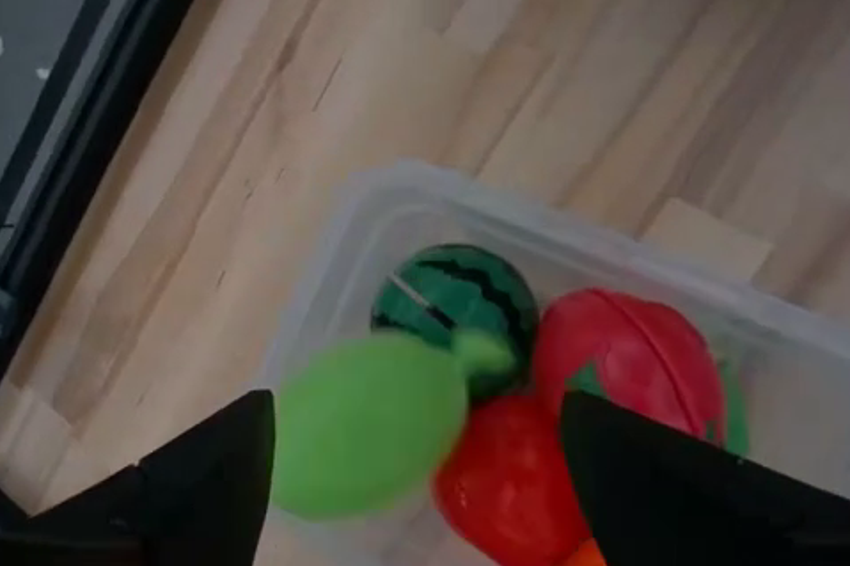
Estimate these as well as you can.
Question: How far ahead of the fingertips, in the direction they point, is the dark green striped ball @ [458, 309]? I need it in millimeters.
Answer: 83 mm.

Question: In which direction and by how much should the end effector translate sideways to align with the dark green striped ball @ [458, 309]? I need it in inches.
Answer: 0.7 in right.

